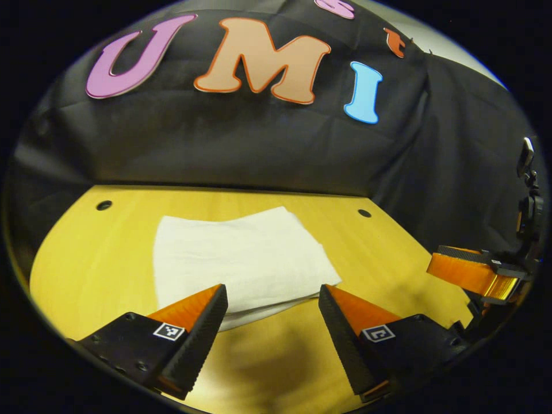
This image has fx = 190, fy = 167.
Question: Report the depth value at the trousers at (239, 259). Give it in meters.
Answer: Around 0.274 m.

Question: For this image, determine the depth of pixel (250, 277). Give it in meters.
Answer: Its depth is about 0.242 m.

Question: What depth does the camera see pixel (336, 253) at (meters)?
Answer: Roughly 0.346 m.

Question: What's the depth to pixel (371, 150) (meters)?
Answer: Estimated at 0.507 m.

